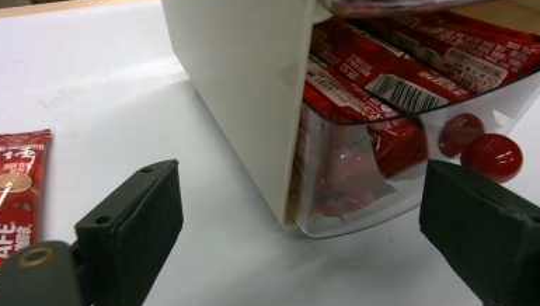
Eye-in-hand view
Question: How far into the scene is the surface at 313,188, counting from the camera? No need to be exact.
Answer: 10cm or so.

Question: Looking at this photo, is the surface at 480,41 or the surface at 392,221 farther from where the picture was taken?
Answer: The surface at 392,221 is the more distant one.

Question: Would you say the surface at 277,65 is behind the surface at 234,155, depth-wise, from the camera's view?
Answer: No.

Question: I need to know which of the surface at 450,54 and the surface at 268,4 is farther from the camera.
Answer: The surface at 450,54 sits farther back.

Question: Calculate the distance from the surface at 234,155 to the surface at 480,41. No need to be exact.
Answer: It's about 13cm.

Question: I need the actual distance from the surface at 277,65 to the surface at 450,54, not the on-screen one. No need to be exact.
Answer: 8cm or so.

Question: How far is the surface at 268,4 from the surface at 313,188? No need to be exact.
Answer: Roughly 6cm in a straight line.

